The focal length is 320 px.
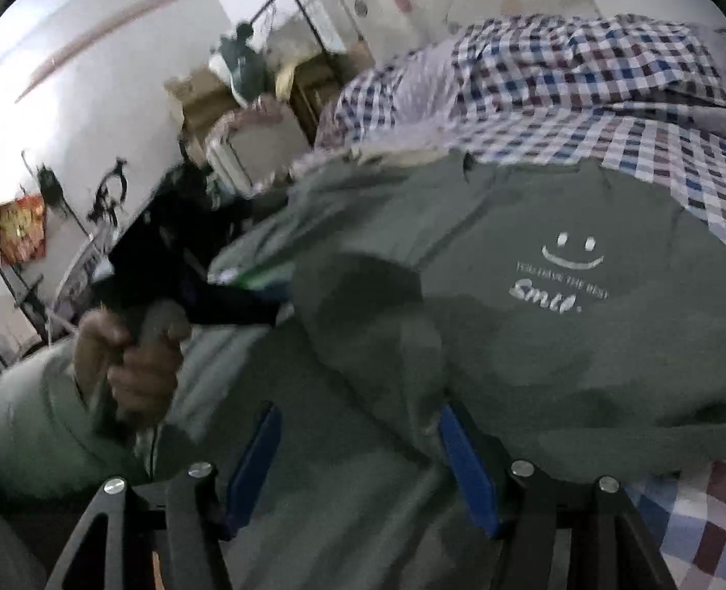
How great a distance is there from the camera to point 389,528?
0.355ft

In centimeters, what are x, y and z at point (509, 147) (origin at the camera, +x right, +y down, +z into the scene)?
(23.1, -23.9, 42.4)

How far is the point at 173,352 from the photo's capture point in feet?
0.606

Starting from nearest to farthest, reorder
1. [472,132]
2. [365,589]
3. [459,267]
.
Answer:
[365,589] → [459,267] → [472,132]

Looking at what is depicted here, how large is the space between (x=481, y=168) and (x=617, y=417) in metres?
0.361

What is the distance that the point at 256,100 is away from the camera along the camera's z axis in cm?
123.0

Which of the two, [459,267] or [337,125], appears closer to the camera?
[459,267]

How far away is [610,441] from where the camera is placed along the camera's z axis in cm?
9.9

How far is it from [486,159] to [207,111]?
164.0 centimetres

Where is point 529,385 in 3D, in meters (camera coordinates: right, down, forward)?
(0.086, 0.045, 0.142)

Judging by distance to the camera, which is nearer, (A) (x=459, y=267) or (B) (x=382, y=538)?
(B) (x=382, y=538)

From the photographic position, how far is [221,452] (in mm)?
185

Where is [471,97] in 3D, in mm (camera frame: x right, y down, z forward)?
(260, -486, 627)

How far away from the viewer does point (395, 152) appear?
21.25 inches

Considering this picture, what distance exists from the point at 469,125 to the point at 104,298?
0.684m

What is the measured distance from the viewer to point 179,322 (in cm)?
19.1

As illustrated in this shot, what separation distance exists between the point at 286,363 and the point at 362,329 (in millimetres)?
76

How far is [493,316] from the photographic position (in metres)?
0.187

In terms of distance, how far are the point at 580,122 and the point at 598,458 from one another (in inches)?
23.15

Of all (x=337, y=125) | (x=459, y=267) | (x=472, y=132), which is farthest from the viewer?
(x=337, y=125)

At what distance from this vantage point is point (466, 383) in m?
0.157

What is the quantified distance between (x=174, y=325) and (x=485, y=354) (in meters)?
0.200

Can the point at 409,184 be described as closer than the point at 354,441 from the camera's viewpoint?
No
